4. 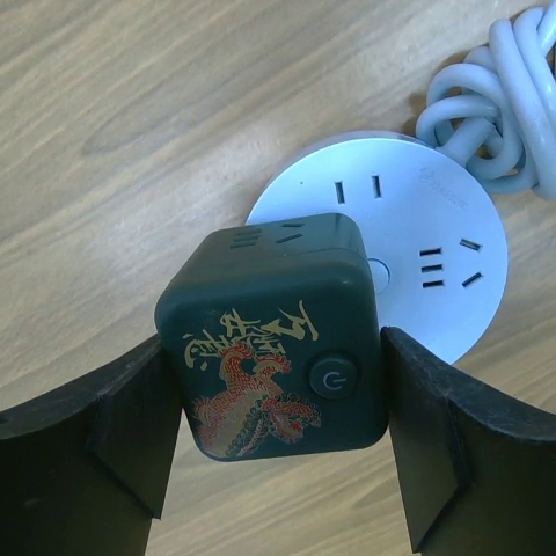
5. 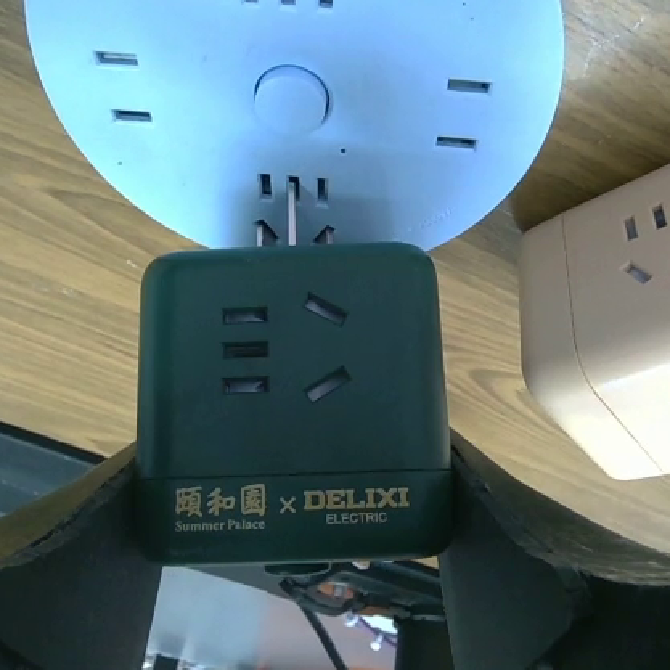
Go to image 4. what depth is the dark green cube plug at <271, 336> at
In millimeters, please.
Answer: 112 mm.
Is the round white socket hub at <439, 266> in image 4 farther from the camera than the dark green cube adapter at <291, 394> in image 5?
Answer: Yes.
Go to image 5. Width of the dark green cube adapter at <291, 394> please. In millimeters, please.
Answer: 56 mm.
